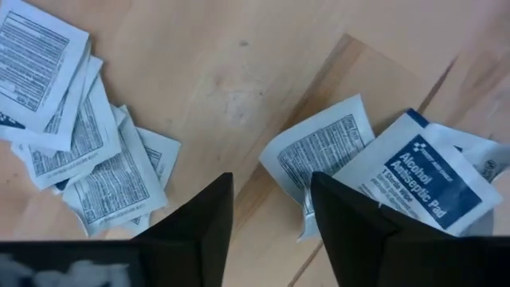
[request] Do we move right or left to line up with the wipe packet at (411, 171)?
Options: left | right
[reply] right
